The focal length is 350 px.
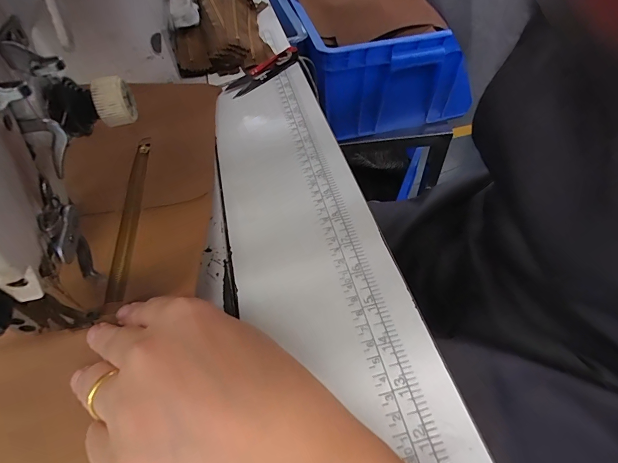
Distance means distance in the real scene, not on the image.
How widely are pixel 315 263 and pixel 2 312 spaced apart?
16.8 cm

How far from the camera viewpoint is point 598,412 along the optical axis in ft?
0.810

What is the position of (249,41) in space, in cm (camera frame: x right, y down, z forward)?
(-7.6, -24.3, 44.3)

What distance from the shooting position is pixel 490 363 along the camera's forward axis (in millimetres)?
270

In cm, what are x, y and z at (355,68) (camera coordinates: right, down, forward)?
(8.2, -28.9, 61.7)

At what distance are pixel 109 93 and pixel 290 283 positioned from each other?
14.8 cm

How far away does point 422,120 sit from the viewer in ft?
2.468

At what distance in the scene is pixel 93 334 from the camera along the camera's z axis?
0.205 m

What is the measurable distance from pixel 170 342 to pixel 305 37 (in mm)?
620

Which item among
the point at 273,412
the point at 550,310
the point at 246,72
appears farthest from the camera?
the point at 246,72

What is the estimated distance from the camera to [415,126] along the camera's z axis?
76.5 cm

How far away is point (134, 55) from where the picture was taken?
0.346 metres

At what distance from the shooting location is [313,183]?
0.967ft

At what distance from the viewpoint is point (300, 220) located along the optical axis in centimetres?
27.1

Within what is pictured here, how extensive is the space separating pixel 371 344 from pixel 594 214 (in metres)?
0.143

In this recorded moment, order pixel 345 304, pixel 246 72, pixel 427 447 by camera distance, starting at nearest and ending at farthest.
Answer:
pixel 427 447, pixel 345 304, pixel 246 72

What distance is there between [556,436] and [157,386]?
272 mm

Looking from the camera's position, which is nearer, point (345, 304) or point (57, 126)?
point (57, 126)

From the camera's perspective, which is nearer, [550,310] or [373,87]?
[550,310]

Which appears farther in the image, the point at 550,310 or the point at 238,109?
the point at 238,109

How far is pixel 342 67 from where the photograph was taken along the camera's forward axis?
0.612 m

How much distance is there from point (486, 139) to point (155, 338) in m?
0.285

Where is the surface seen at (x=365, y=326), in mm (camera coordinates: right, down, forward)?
(35, 59, 215)
